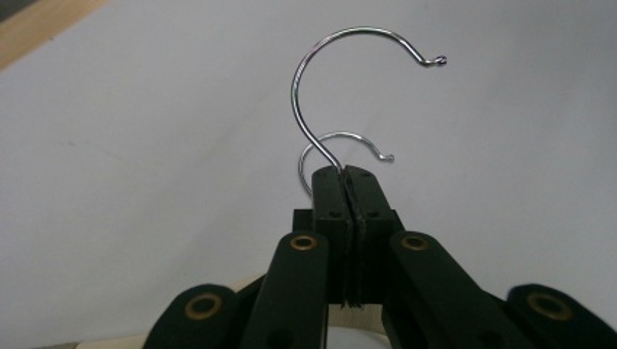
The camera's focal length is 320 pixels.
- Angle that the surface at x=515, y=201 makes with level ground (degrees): 0
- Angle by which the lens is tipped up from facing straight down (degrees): 27
